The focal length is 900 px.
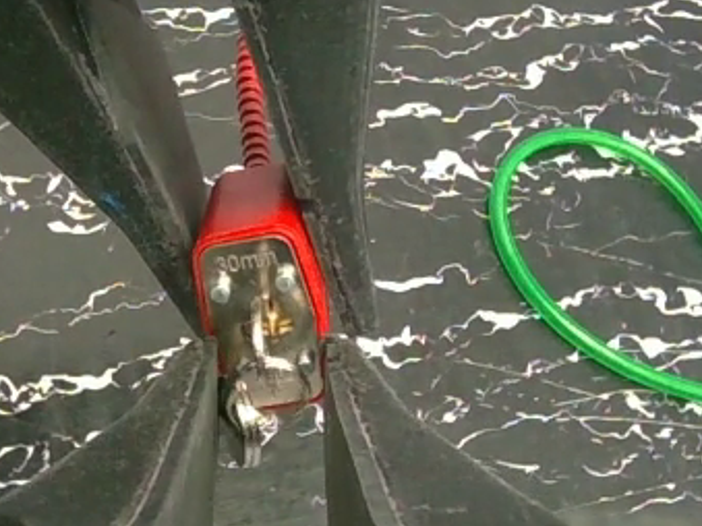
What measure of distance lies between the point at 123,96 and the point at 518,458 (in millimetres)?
461

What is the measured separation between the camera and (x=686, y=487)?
1.880ft

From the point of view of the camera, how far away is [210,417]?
0.126 meters

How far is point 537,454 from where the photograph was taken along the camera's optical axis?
555 millimetres

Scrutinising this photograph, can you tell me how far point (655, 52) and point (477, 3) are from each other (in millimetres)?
164

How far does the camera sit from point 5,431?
46.8 centimetres

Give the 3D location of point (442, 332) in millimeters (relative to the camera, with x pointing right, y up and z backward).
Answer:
(57, -44, -582)

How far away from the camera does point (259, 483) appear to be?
0.495 m

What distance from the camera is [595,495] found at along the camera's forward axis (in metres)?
0.552

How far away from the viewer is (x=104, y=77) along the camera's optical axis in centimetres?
12.8

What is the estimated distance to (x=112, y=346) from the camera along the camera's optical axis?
1.678ft

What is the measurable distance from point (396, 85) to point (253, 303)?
56.6 centimetres

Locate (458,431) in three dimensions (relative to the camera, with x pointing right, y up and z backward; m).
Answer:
(0.063, -0.101, -0.548)

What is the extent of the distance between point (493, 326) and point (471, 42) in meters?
0.262

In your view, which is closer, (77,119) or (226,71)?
(77,119)

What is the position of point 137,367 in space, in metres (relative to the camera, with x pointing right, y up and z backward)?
(-0.123, -0.060, -0.510)

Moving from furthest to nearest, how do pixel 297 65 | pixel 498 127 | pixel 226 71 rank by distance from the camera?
1. pixel 498 127
2. pixel 226 71
3. pixel 297 65

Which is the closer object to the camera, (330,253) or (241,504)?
(330,253)

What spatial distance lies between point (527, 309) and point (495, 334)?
1.31 inches

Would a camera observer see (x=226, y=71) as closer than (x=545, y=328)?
No

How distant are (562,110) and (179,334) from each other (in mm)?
371

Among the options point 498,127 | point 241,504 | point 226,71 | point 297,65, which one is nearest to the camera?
point 297,65

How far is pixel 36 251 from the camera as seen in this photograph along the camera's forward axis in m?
0.529
